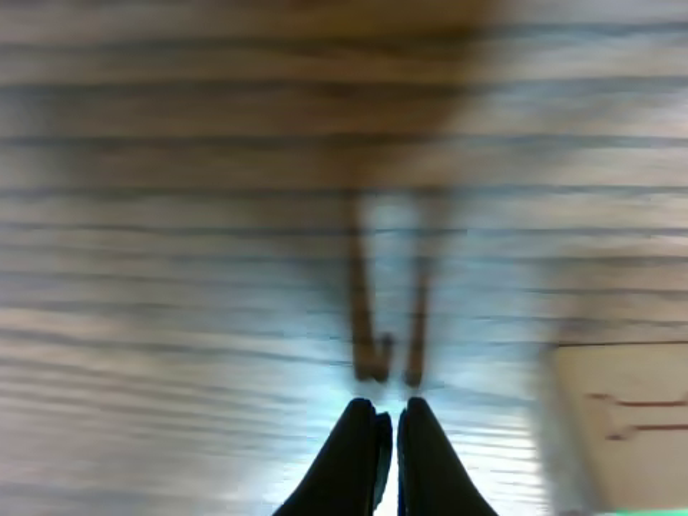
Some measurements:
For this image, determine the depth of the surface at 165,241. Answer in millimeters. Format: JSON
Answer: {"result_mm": 77}
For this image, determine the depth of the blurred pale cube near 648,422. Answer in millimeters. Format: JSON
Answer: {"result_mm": 72}
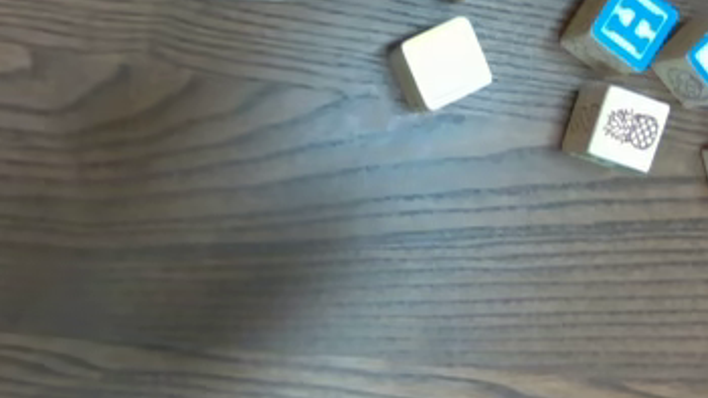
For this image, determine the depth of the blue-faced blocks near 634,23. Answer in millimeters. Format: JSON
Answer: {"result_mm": 274}
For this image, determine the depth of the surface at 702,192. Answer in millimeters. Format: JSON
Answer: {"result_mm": 317}
